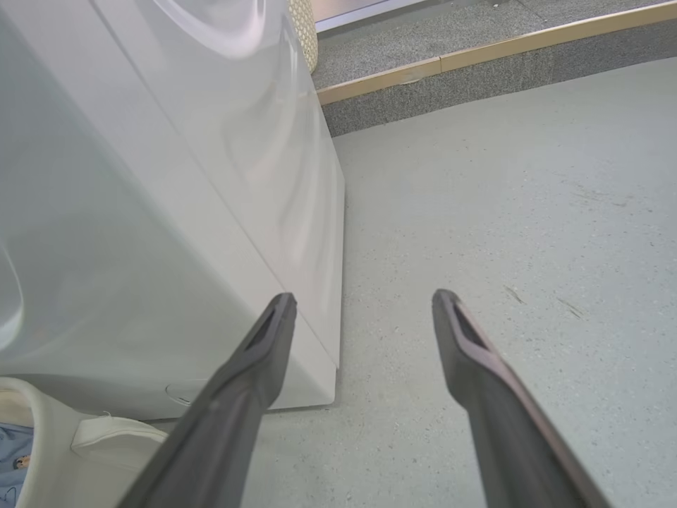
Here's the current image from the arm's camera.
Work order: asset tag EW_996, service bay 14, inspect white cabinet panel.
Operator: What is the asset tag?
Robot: The asset tag is EW_996.
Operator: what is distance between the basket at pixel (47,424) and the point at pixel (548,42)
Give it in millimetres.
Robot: Estimated: 972 millimetres.
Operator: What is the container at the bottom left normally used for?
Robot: Holding laundry or other items
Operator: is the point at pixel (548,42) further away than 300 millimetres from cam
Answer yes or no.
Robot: Yes.
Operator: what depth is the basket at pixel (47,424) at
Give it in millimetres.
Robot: About 284 millimetres.
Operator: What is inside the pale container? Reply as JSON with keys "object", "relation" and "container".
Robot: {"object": "blue fabric", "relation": "in", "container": "pale container"}
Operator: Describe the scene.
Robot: Two dark gripper fingers point into the view above a pale, speckled floor with a few scuff marks. A large glossy white appliance-like cabinet stands on the left, with a pale handled container in front of it. At the top is a raised grey step with a tan edge.
